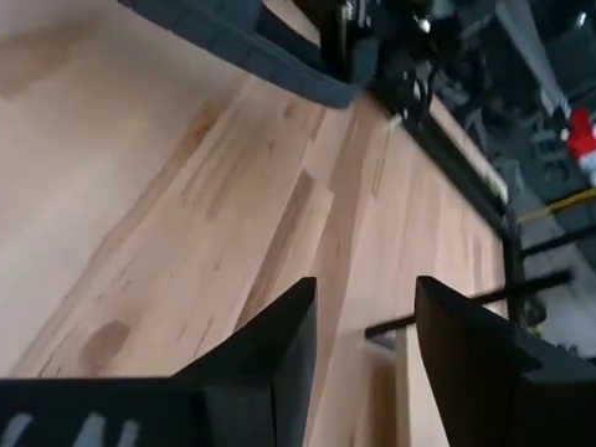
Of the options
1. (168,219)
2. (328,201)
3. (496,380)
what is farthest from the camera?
(328,201)

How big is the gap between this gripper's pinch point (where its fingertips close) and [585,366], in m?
0.057

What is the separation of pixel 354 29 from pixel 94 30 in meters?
0.185

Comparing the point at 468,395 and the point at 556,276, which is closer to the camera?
the point at 468,395

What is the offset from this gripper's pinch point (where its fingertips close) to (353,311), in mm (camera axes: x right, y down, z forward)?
(30, 60, 254)

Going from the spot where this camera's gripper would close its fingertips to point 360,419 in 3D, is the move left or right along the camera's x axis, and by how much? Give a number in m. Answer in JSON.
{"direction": "right", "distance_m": 0.030}

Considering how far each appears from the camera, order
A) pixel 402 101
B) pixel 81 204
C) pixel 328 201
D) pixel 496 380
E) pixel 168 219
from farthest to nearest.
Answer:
pixel 402 101
pixel 328 201
pixel 168 219
pixel 81 204
pixel 496 380

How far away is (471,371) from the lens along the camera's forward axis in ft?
0.228

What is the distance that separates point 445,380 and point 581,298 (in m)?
5.165

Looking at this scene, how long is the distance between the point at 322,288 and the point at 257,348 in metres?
0.284

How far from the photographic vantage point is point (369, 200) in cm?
44.9

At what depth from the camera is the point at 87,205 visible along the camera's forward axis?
0.244 m

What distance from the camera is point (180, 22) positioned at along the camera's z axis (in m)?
0.234

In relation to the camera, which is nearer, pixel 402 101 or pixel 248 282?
pixel 248 282

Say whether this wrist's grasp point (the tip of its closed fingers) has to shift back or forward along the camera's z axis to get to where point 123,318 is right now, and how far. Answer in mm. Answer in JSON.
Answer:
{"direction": "forward", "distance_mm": 126}

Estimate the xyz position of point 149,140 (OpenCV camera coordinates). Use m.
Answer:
(-0.102, -0.057, 0.289)

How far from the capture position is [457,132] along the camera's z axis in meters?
0.721

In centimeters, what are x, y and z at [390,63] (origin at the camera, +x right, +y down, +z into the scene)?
(12.2, -20.9, 51.9)

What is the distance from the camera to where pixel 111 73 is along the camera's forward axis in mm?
290

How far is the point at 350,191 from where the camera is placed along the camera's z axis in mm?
431

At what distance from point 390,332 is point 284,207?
0.143 metres

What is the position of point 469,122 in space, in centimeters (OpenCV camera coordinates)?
(155.9, -91.7, 351.8)

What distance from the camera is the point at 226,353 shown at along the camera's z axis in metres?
0.066

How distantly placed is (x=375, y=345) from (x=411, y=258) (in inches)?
5.41

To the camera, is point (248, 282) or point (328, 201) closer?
point (248, 282)

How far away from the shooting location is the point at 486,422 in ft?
0.213

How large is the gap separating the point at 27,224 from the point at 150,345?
0.299 feet
